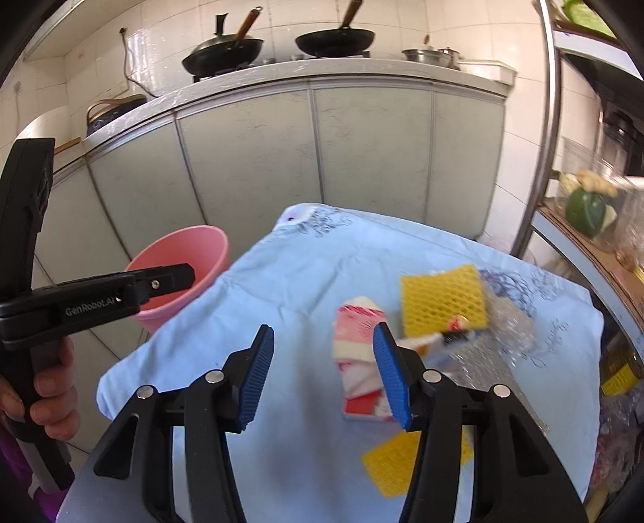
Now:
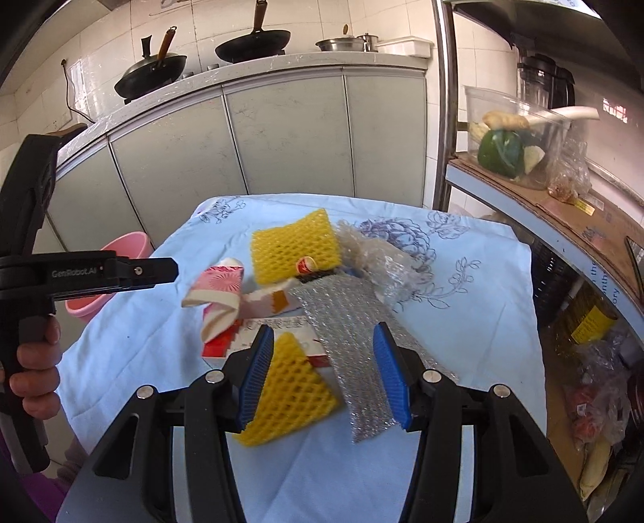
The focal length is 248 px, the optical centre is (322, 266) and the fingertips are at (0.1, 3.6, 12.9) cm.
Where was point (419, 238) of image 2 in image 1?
[525, 295]
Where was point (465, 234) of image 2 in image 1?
[561, 298]
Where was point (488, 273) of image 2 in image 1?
[572, 336]
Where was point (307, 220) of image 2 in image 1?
[457, 275]
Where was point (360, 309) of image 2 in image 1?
[498, 371]
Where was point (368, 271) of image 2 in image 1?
[496, 329]
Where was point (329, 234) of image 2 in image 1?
[479, 294]
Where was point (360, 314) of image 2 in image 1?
[499, 376]
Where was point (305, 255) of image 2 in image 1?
[458, 313]
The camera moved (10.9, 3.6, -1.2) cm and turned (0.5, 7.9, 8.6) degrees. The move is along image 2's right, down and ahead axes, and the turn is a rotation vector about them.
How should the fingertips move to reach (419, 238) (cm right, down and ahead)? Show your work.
Match in image 1: (525, 295)
Lens distortion: too large to triangulate
Depth ≈ 27.8 cm
Right of the camera ≈ 11.5 cm
Down from the camera ≈ -3.3 cm
Offset = (right, down, depth) - fingertips = (11.5, -3.3, 27.8) - (0.1, 3.6, 12.9) = (11.4, -6.9, 14.9) cm
Is that point where the fingertips would close? no
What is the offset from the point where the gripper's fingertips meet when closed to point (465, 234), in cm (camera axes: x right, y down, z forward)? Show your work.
Match in image 1: (561, 298)
Lens distortion: too large to triangulate
Depth ≈ 25.5 cm
Right of the camera ≈ 16.7 cm
Down from the camera ≈ -3.7 cm
Offset = (right, down, depth) - fingertips = (16.7, -3.7, 25.5) - (0.1, 3.6, 12.9) = (16.6, -7.3, 12.6) cm
Is that point where the fingertips would close? no
